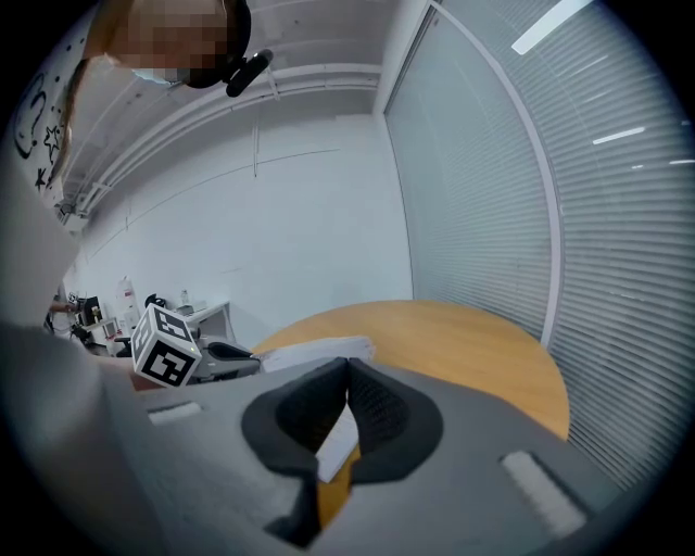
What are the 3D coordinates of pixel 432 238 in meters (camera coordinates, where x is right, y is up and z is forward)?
(0.585, 0.266, 1.043)

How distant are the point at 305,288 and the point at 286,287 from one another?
8.23 inches

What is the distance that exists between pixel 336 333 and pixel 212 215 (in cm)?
195.4

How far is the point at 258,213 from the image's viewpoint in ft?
5.04

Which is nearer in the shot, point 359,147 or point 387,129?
point 387,129

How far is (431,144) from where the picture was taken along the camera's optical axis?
0.80m

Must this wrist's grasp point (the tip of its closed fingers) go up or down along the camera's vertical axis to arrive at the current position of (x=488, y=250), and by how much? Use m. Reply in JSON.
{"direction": "up", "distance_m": 0.174}

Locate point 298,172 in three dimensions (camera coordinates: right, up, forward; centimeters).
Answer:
(-53.1, 111.1, 152.3)

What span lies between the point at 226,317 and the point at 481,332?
2.21 metres

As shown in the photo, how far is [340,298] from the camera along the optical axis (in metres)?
1.70

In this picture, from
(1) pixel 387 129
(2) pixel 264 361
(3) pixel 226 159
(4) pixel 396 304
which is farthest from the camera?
(3) pixel 226 159

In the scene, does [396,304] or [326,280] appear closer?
[396,304]

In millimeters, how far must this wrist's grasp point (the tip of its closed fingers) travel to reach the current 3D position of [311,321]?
742

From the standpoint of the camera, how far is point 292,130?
4.784 ft

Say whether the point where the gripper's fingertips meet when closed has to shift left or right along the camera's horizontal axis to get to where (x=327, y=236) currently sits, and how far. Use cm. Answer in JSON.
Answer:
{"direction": "left", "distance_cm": 20.4}

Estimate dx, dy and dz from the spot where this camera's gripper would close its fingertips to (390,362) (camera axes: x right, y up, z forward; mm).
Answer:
(127, -191, 322)

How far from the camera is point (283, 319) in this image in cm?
168.9

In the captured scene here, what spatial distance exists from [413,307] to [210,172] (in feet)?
8.27

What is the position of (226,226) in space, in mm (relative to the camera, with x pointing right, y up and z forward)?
(-1340, 555, 1516)

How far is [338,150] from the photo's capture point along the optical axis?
5.020ft

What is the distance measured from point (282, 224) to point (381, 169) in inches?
47.57

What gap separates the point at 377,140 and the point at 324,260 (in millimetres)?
1509

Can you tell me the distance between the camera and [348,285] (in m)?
1.69

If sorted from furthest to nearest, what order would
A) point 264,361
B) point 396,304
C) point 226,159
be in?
1. point 226,159
2. point 396,304
3. point 264,361

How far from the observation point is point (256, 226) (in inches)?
61.00

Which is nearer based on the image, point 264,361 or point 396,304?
point 264,361

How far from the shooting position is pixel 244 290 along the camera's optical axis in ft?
5.30
